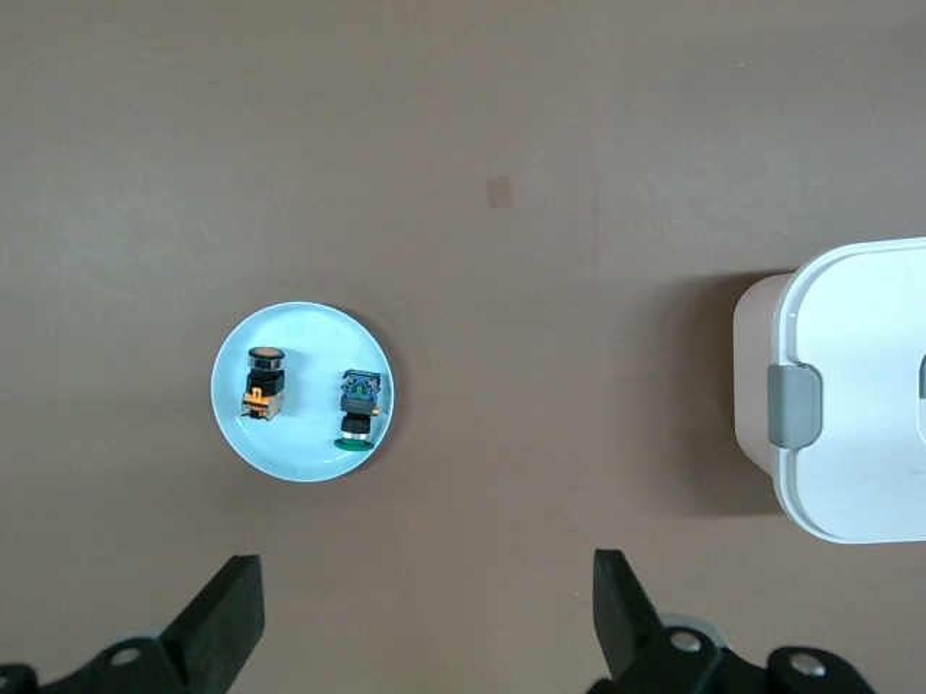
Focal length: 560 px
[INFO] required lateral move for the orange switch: left
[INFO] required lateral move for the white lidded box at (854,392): right
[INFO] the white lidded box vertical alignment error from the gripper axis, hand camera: up: 0.010 meters
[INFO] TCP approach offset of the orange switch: 0.382 meters
